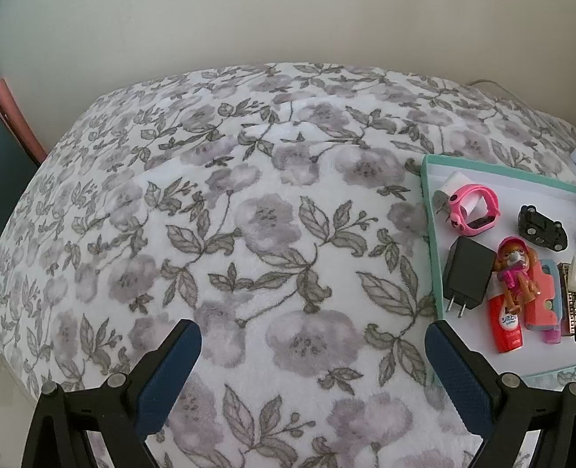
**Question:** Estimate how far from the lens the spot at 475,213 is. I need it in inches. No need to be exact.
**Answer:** Approximately 10 inches.

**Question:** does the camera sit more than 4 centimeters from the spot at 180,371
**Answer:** Yep.

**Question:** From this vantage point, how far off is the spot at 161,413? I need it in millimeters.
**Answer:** About 69 millimeters from the camera.

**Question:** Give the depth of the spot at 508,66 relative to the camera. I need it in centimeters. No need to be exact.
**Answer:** Roughly 33 centimeters.

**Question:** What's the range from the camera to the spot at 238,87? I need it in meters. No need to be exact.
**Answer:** That's 0.45 meters.

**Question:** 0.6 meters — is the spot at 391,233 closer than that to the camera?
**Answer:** Yep.

